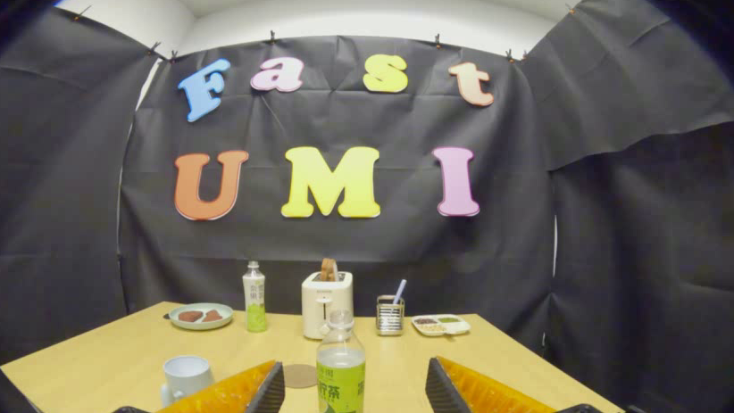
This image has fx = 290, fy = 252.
Q1. I'd like the distance from the camera to the metal holder located at [390, 314]. A rough figure will do.
A1. 28 inches

Q2. How far off is pixel [485, 296] from whoever took this picture? A rough figure will do.
A2. 37 inches

Q3. Work out how much farther the white toaster located at [327, 302] lies from the camera than the round brown coaster located at [299, 375] does. A rough figure will do.
A3. 9 inches

Q4. Tell me how far into the scene the white cup located at [186, 377] sits, measured from the camera. A rough figure will do.
A4. 10 inches

Q5. For this image, determine the depth of pixel [404, 159]. A rough figure will do.
A5. 42 inches

Q6. the depth at the small tray located at [441, 325]? A rough figure will do.
A6. 28 inches

Q7. closer one? pixel [176, 387] / pixel [438, 179]
A7. Pixel [176, 387]

Q8. camera to pixel [235, 112] distance pls
A rough figure will do.
A8. 42 inches

